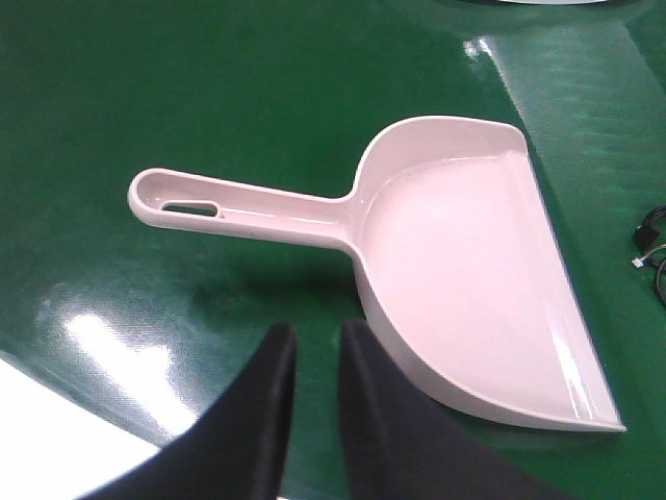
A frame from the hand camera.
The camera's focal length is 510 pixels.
In this picture, how far from the camera is pixel (594, 378)? Roughly is fine. Write numbers in words.
Answer: thirty-three centimetres
Distance of pixel (437, 122) from the lens? Roughly is fine. Write numbers in words.
Answer: thirty-nine centimetres
How far back from the lens is pixel (574, 191)? Roughly is fine. Write numbers in words.
Answer: forty-two centimetres
So how far is pixel (437, 122) from pixel (523, 94)? Roughly is fine. Write numbers in words.
Answer: fourteen centimetres
Could you work out the distance between pixel (56, 355) and pixel (574, 191)? Roughly is fine. Write numbers in words.
Answer: forty centimetres
For my depth test, please say which of pixel (56, 355) and pixel (523, 94) is the farther object.
Answer: pixel (523, 94)
distance camera pixel (595, 19)
Roughly is fine. Write numbers in words.
Answer: fifty-four centimetres
Report the depth value at pixel (523, 119). Roughly is fine. Write numbers in words.
Answer: forty-six centimetres
